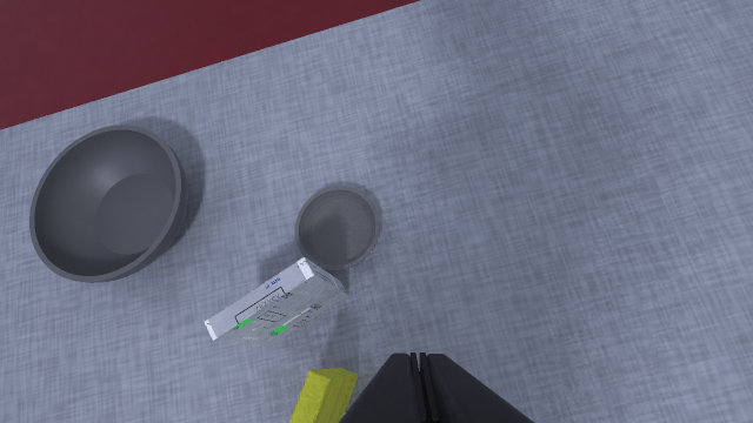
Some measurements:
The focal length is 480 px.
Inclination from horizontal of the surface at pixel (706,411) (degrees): 0
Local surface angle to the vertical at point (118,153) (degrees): 39
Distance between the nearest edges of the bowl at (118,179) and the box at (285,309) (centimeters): 8.3
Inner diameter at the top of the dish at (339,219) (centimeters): 5.5
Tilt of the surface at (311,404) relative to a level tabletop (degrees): 1
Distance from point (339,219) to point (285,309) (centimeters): 9.0
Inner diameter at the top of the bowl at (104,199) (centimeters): 11.0
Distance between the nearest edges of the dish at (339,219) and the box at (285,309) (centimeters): 0.5
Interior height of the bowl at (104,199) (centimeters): 3.3
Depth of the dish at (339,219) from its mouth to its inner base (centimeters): 1.1
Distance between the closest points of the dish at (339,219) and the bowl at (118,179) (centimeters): 7.9
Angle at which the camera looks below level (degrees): 70
